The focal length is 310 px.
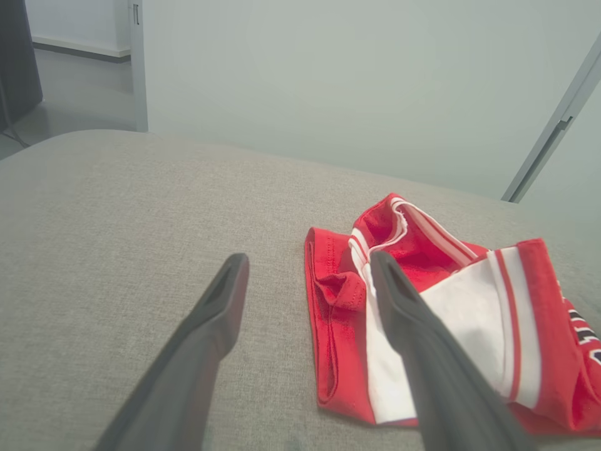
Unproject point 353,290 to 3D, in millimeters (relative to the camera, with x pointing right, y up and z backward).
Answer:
(35, -44, -207)

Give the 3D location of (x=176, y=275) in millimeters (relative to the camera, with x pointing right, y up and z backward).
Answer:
(-92, -37, -232)

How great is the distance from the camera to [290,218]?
1.032 ft

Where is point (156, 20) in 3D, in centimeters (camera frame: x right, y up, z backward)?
(-26.8, 37.9, -56.2)

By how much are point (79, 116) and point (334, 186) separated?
5.644 feet

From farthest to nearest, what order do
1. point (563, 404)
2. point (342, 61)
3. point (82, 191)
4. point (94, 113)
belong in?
point (94, 113)
point (342, 61)
point (82, 191)
point (563, 404)

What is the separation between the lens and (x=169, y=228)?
272mm

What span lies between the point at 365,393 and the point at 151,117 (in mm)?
704

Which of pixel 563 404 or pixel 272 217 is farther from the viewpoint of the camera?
pixel 272 217

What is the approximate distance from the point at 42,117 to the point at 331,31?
1.604 m

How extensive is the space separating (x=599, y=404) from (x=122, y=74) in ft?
8.690

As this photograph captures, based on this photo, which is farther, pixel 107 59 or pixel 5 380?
pixel 107 59

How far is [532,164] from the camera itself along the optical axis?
0.760 m

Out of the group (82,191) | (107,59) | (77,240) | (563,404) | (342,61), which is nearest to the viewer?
(563,404)

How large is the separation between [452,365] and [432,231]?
0.185m

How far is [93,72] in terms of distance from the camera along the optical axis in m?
2.046

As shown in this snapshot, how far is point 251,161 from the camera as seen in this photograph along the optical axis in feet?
1.377

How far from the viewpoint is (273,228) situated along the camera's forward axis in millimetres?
297

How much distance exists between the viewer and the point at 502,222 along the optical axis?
40.4 cm

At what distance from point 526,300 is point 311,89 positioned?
584 millimetres

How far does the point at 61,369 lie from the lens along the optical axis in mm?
170

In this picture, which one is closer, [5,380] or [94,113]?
[5,380]

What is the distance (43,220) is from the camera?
25.7 cm
